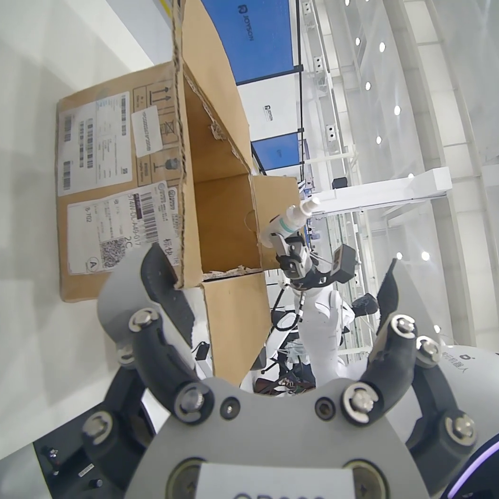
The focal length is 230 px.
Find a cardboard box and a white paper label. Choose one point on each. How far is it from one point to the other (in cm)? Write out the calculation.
Cardboard box: at (154, 155), depth ≈ 21.9 cm
White paper label: at (95, 156), depth ≈ 22.8 cm
Difference across the image ≈ 7.0 cm
Depth difference = 22.8 − 21.9 = 0.9 cm
Straight-line distance = √(difference across the image² + depth difference²) = √(7.0² + 0.9²) = 7.1 cm
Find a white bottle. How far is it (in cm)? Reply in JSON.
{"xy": [293, 220], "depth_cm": 39.2}
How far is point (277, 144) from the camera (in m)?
4.021
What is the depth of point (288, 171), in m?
5.552
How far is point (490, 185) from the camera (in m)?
3.957
